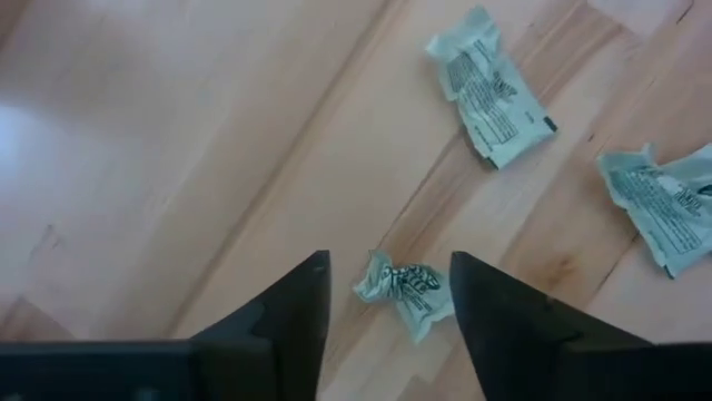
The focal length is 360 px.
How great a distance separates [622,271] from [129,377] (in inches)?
6.64

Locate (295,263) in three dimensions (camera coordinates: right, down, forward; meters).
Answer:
(-0.028, 0.026, 0.156)

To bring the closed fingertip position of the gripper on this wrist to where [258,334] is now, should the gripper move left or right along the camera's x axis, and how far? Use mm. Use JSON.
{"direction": "left", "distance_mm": 27}

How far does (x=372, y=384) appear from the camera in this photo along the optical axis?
0.154m

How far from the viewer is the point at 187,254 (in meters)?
0.161

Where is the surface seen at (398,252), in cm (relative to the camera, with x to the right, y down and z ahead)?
(1.7, 2.0, 15.2)

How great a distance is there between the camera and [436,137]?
150mm

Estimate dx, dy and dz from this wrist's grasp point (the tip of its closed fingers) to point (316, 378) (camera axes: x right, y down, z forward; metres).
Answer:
(-0.020, 0.023, -0.023)

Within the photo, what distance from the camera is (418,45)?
15.0 cm

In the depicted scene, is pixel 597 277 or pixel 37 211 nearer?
pixel 597 277

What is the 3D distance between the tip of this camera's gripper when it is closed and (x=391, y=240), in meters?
0.043

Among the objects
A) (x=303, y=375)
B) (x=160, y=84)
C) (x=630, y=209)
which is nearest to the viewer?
(x=303, y=375)

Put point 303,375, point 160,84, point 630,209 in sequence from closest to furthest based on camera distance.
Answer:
point 303,375 → point 630,209 → point 160,84

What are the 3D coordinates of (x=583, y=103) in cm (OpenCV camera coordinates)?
(9.1, -4.1, 14.5)

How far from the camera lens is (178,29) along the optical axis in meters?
0.159

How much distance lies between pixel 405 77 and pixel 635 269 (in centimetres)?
12.1

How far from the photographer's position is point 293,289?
0.079 meters

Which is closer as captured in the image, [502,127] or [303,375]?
[303,375]

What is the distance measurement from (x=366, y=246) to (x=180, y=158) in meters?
0.091

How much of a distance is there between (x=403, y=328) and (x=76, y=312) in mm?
151

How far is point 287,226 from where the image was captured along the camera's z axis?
0.513ft

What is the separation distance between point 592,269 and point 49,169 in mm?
243

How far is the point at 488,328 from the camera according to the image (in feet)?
0.265

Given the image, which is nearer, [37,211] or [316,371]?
[316,371]

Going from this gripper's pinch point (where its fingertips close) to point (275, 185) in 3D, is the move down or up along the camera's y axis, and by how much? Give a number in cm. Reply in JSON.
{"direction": "up", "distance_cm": 2.7}

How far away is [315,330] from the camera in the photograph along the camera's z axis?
0.082 m

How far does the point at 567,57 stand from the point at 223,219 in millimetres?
160
